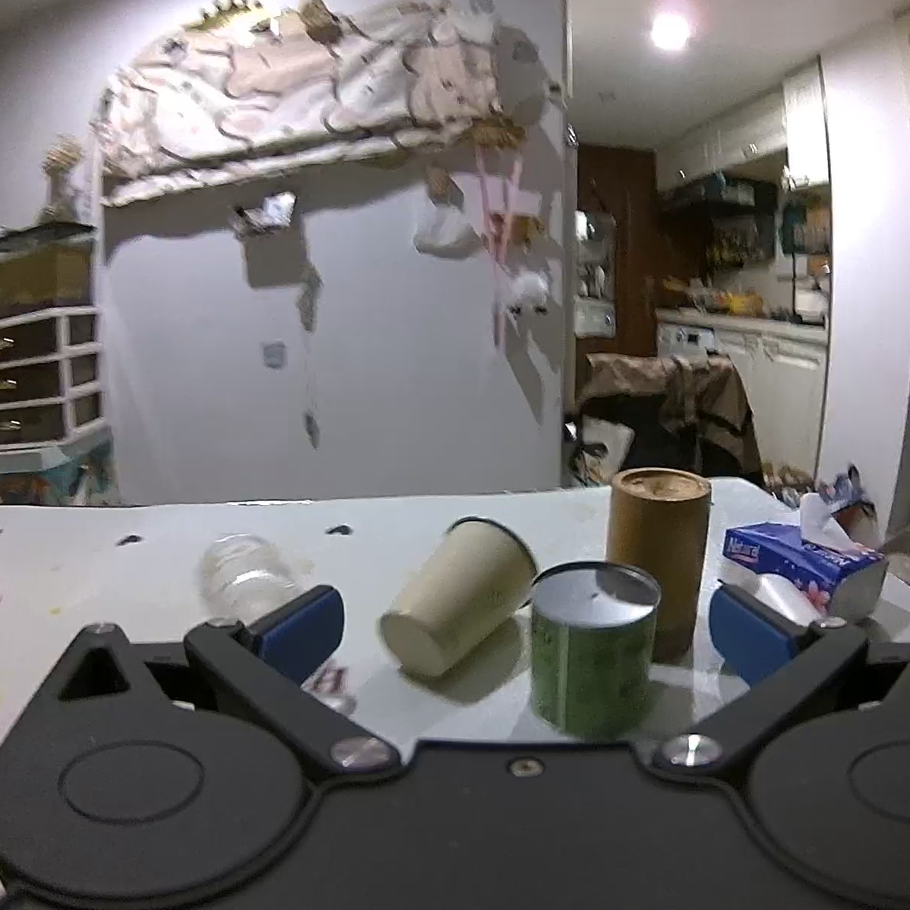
1. If the image were wrongly displayed as its mirror image, which way would one look from the white cup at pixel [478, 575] to find the brown cardboard tube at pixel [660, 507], right or left?
left
2. If the brown cardboard tube were shoved to the left across the picture, would it head toward the middle or the edge?
the middle
3. Which way, rightward or leftward in the camera's view, must the tissue pack be slid to knock into the white cup?
leftward
4. Mirror this picture across its horizontal midline: is the tissue pack now left or right of centre?
right
5. Is it false that the green tin at pixel [592, 610] sits left of the photo's centre?
yes
